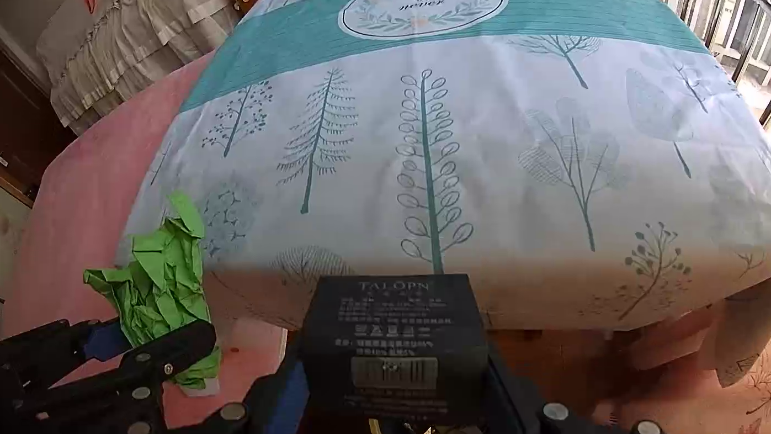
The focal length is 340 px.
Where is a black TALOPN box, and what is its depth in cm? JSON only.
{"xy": [395, 341], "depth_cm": 10.3}
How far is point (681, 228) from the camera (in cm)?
15.0
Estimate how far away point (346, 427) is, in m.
0.776
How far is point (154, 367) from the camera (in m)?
0.099
